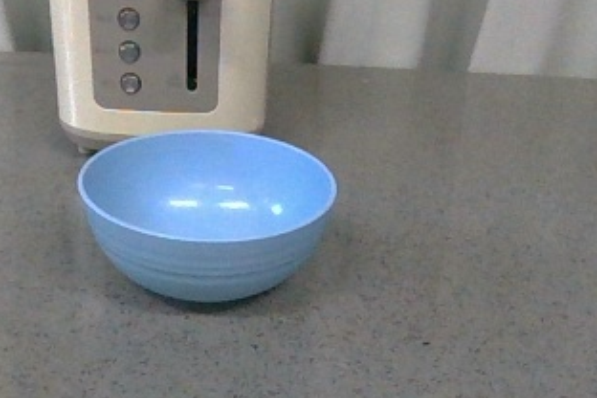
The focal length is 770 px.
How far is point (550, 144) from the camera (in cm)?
63.0
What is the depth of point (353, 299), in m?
0.413
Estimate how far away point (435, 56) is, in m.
0.799
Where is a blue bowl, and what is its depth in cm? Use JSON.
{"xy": [205, 215], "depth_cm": 46.0}
